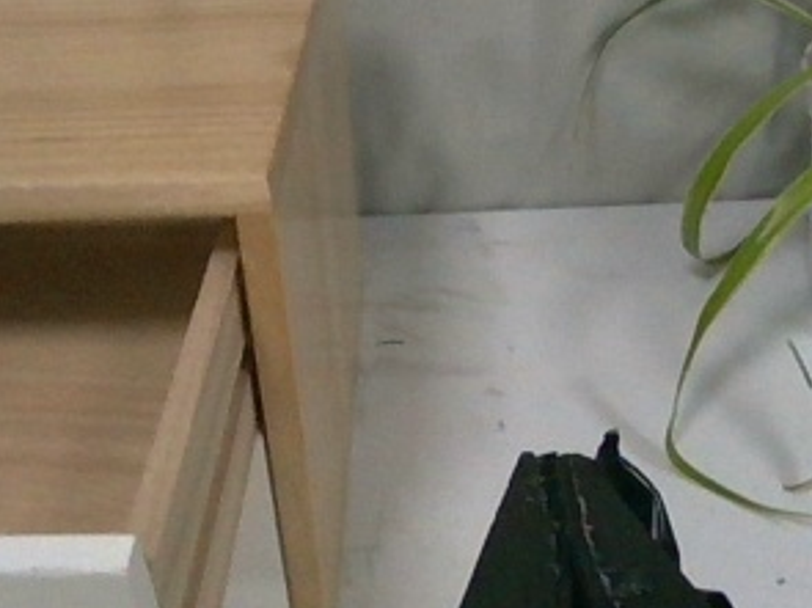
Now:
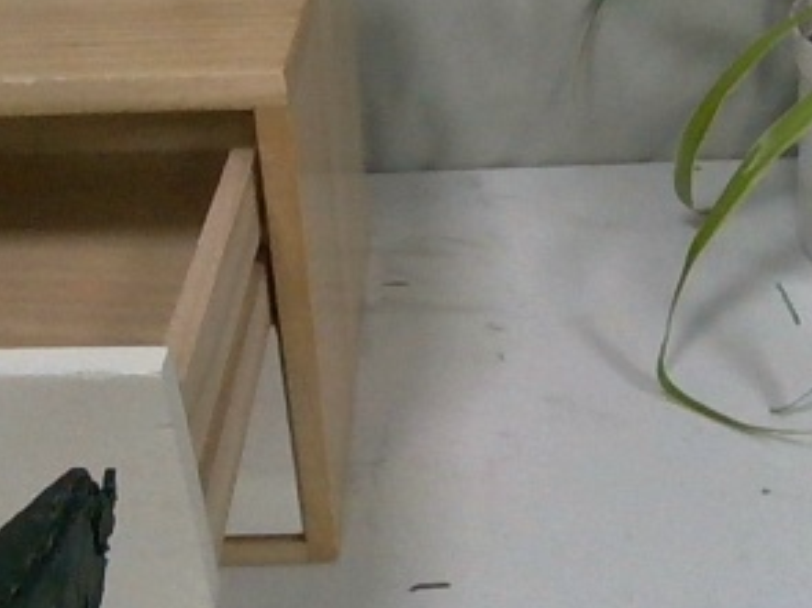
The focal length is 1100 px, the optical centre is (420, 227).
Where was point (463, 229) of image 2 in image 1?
[462, 280]
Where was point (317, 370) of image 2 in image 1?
[308, 476]
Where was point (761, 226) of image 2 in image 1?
[772, 280]
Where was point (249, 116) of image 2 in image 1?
[230, 223]
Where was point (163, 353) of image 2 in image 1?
[129, 543]
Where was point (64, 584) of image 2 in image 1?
on the gripper
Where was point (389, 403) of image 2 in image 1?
[385, 478]
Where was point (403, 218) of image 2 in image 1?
[399, 267]
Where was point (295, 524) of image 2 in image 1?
out of view
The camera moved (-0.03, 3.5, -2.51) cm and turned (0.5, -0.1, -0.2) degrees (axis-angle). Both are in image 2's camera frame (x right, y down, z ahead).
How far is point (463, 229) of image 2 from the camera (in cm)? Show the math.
In image 1: (462, 280)
Lens distortion: small
Corrected for the turn = (462, 280) rotated by (-0.5, 0.1, 0.2) degrees = (464, 290)
Parallax in y = 290 − 229 = 61 px
Pixels from centre = 290 − 227 = 63 px
Depth = (focal length × move down − pixels from centre × move ahead) / parallax = (1100 × 3.5 − 63 × (-2.51)) / 61 = (3850 − (-158.13)) / 61 = 4008.13 / 61 = 65.7 cm
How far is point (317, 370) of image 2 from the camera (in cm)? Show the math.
In image 1: (308, 476)
Lens distortion: small
Corrected for the turn = (308, 476) rotated by (-0.5, 0.1, 0.2) degrees = (309, 486)
Parallax in y = 486 − 370 = 116 px
Pixels from centre = 486 − 227 = 259 px
Depth = (focal length × move down − pixels from centre × move ahead) / parallax = (1100 × 3.5 − 259 × (-2.51)) / 116 = (3850 − (-650.09)) / 116 = 4500.09 / 116 = 38.8 cm
